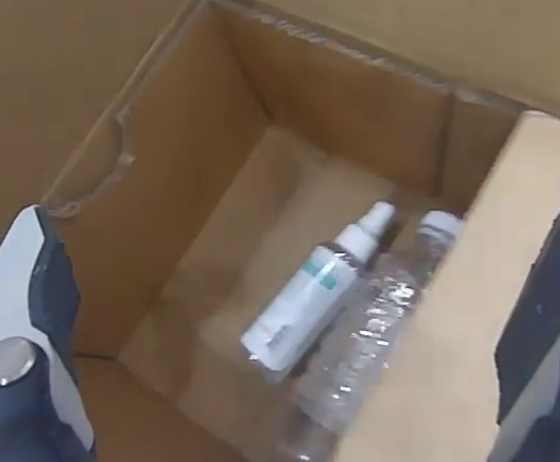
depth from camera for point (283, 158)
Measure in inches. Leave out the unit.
16.1
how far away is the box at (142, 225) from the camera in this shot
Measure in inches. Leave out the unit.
13.5
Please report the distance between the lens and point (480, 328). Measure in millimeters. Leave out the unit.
193
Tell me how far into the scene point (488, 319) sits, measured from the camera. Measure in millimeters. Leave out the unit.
194
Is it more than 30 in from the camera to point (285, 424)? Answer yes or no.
no
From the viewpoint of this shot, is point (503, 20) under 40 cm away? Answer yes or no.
yes
